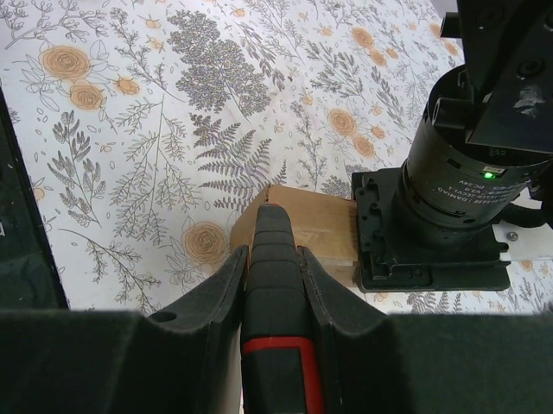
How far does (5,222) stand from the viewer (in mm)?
254

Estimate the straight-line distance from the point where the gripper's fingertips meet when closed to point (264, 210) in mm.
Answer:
27

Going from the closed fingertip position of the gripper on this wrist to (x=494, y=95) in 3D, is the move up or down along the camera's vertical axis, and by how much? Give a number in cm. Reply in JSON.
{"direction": "up", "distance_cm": 5.3}

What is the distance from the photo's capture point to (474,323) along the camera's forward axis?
0.108 feet

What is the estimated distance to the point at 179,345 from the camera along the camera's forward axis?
44 mm

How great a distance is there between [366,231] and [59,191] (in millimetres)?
244

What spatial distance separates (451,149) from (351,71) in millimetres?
379

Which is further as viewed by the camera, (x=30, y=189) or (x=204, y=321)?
(x=30, y=189)

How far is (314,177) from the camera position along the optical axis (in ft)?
1.242

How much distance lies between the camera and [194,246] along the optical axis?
0.299 metres

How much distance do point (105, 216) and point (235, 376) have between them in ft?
0.753

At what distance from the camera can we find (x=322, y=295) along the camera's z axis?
9.0 cm

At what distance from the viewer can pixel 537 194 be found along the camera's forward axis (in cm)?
16.9

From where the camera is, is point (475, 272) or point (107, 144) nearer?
point (475, 272)

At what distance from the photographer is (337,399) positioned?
0.202ft

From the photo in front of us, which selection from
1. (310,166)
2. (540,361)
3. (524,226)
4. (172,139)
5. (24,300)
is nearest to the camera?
(540,361)

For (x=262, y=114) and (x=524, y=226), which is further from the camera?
(x=262, y=114)

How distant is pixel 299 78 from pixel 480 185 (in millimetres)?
330

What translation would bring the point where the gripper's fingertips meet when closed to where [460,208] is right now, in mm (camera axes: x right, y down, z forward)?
(91, -20, 16)

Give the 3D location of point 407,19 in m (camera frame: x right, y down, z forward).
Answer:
(0.229, -0.337, 0.590)

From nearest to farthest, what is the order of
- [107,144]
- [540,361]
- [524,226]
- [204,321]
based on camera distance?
[540,361] → [204,321] → [524,226] → [107,144]

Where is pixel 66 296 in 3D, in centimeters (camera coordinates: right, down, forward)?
(-15.7, 6.4, 25.0)

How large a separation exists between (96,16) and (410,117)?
410mm

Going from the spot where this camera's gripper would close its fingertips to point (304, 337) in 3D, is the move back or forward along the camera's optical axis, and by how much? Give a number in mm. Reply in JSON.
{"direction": "back", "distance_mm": 70}

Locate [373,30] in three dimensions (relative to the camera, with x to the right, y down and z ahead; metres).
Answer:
(0.154, -0.286, 0.534)

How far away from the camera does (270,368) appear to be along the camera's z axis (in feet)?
0.239

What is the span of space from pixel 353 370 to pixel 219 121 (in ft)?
1.102
